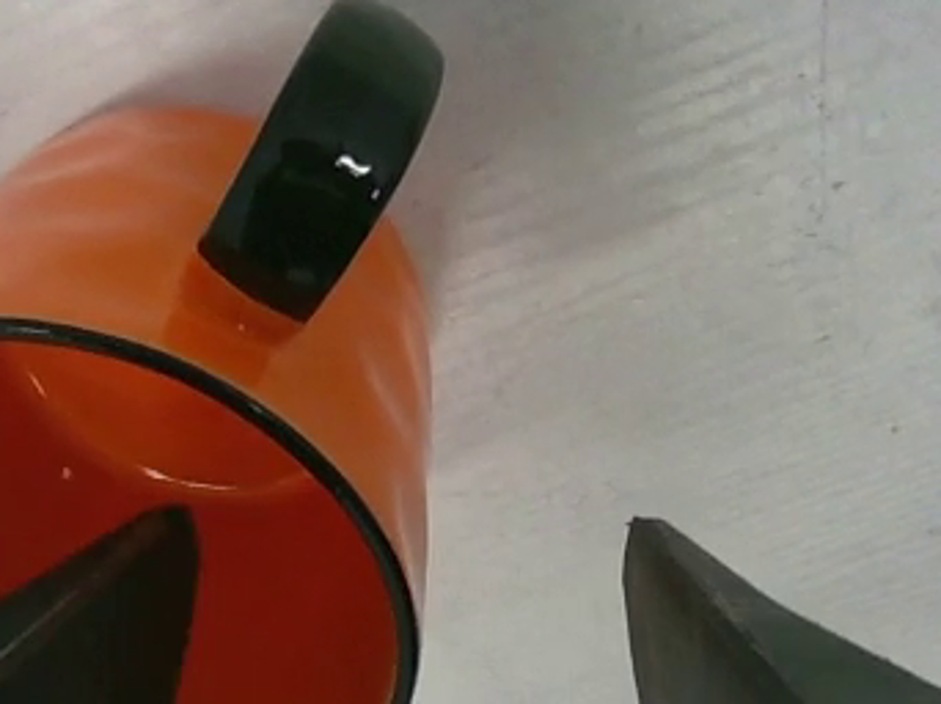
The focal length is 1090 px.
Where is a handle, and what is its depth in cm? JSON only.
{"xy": [331, 152], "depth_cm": 11.0}
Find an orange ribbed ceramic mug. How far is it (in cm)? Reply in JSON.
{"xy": [174, 312], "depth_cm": 11.6}
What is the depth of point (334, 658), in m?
0.162
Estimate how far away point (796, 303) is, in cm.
19.5
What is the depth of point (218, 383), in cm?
11.2
